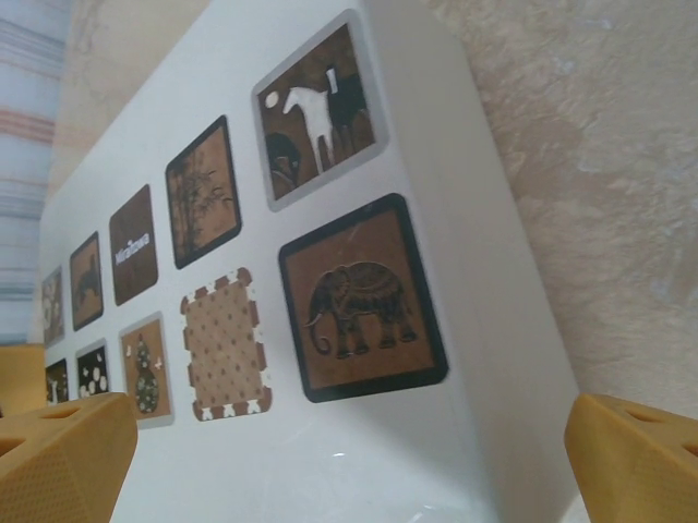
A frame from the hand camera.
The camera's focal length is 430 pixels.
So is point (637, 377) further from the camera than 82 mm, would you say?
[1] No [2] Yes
[2] Yes
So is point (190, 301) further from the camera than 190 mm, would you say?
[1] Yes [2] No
[2] No
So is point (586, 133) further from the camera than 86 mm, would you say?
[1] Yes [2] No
[1] Yes
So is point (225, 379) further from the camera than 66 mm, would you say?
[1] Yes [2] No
[1] Yes
